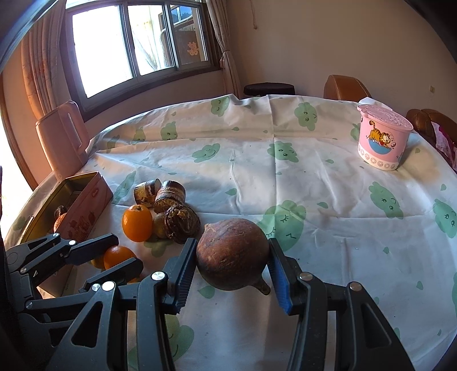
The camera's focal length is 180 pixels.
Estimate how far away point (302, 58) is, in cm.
153.0
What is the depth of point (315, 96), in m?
1.795
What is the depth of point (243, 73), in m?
1.984
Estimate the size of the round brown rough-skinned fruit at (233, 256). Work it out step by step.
Physical span ~ 4.2 cm
Opposite edges: (196, 257), (269, 256)
Apparent span = sqrt((269 - 196)**2 + (257 - 256)**2) = 73 px
